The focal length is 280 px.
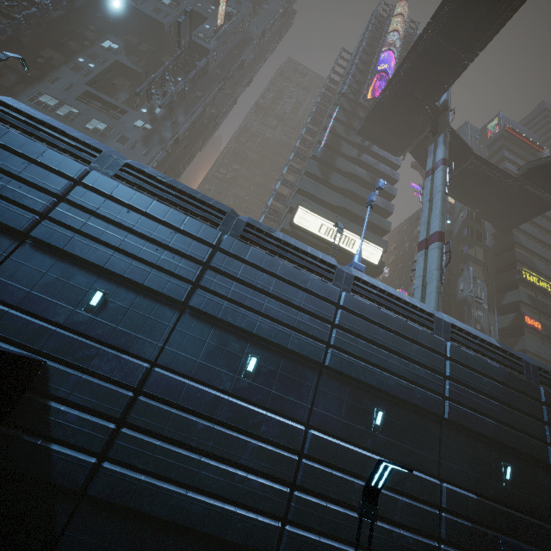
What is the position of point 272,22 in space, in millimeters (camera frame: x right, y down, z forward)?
(-538, -45085, 49156)

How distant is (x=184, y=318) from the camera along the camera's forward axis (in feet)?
34.2

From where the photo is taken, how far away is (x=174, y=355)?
982 cm

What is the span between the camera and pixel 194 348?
10.1m

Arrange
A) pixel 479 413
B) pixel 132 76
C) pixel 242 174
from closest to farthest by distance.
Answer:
pixel 479 413, pixel 132 76, pixel 242 174

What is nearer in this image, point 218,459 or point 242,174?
point 218,459

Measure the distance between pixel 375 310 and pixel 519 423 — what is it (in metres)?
8.71

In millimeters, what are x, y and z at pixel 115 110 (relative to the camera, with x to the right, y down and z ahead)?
(-18025, -18608, 31094)

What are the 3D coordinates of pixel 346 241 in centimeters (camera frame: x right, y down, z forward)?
(748, -358, 2900)

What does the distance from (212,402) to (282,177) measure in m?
31.6

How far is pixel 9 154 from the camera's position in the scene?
34.5ft

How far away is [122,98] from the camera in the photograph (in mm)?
32906

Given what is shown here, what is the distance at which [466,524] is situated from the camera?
10492 mm

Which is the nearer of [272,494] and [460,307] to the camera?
[272,494]

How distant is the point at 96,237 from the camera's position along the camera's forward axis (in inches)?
408

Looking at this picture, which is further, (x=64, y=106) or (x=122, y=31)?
(x=122, y=31)

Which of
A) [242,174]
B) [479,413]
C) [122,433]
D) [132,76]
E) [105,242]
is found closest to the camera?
[122,433]

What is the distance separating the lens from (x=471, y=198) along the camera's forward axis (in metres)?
35.3

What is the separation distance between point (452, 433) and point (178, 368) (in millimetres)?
11939

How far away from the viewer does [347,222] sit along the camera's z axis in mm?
30766

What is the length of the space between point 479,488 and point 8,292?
63.3ft

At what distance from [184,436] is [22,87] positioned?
3801 cm

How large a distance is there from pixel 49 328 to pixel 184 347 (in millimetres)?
4206
